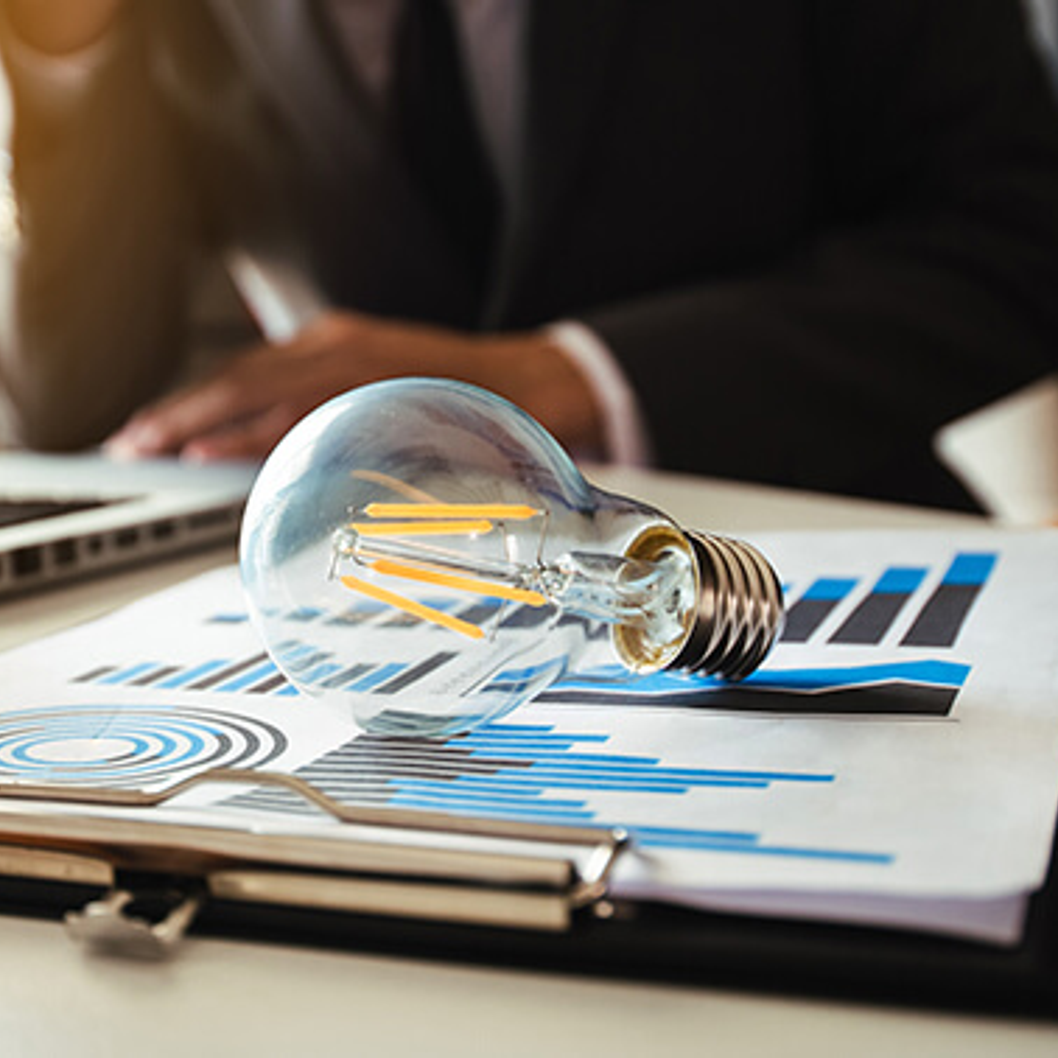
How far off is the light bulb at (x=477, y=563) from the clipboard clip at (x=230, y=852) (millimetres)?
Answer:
97 millimetres
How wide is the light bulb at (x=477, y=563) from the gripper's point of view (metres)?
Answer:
0.055 metres
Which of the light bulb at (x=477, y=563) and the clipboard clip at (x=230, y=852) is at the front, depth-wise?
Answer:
The clipboard clip
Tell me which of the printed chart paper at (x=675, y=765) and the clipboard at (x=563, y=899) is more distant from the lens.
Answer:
The printed chart paper
